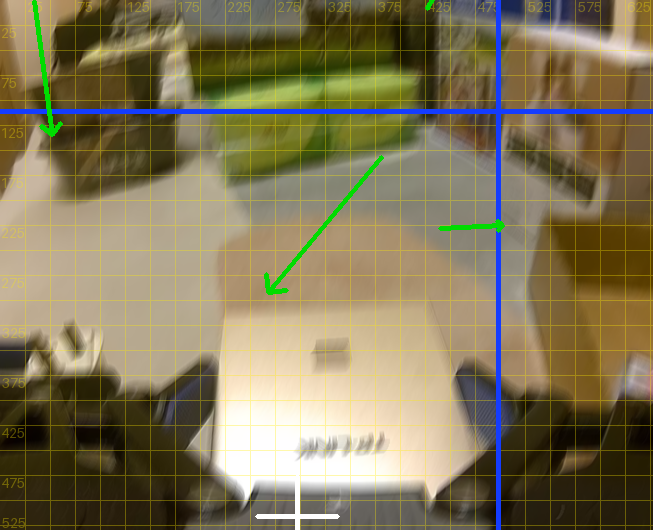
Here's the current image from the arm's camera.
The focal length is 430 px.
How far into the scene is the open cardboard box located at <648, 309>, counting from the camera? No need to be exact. approx. 27 centimeters
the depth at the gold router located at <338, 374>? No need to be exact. approx. 13 centimeters
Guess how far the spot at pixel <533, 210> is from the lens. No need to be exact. approx. 34 centimeters
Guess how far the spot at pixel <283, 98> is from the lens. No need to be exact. approx. 46 centimeters
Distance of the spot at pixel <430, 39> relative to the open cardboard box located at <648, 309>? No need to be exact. approx. 46 centimeters
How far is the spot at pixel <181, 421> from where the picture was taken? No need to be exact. approx. 10 centimeters
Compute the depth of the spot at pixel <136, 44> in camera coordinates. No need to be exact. approx. 94 centimeters
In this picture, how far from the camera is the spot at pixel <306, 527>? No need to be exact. approx. 5 centimeters
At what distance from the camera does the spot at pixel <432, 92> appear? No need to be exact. approx. 58 centimeters
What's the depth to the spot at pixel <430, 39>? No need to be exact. approx. 55 centimeters
